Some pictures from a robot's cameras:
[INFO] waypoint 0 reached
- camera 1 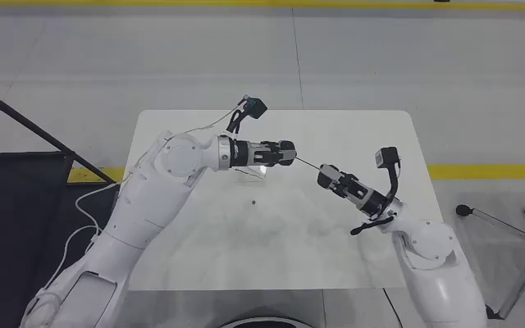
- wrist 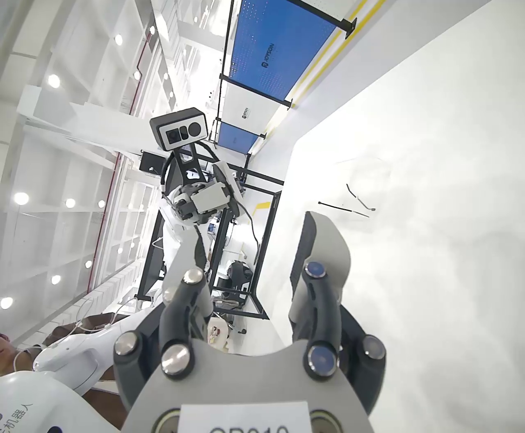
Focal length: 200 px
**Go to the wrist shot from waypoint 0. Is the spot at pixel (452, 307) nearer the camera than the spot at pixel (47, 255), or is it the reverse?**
the spot at pixel (452, 307)

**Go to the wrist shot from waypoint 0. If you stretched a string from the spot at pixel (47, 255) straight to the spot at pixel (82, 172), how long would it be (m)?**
1.56m

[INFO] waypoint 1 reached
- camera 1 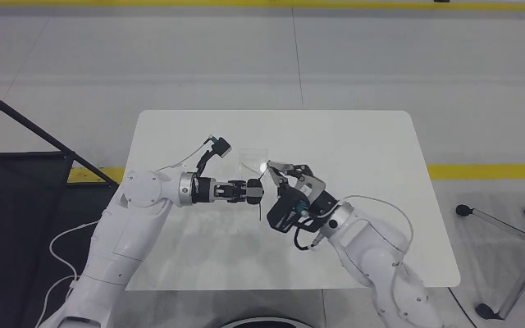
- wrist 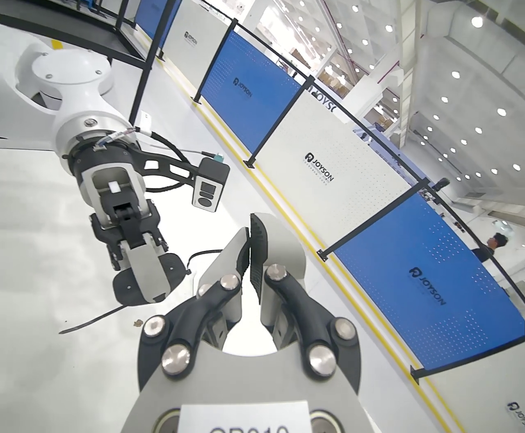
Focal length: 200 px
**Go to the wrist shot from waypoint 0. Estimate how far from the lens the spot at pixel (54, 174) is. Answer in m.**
3.02m

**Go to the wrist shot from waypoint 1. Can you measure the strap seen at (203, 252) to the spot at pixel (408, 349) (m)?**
2.42m

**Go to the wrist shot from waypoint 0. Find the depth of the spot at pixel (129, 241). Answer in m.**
5.41m

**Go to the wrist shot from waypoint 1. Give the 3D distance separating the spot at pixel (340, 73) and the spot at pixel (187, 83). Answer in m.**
5.89m

